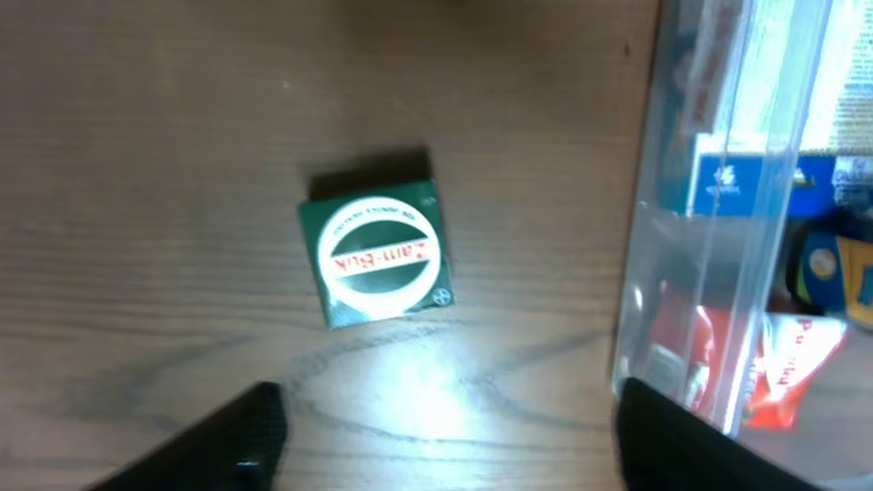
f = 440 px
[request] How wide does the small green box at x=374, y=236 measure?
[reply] 6.0cm
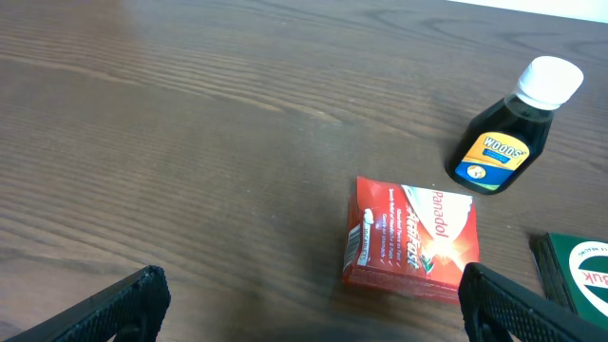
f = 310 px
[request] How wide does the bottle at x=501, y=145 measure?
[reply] 4.6cm
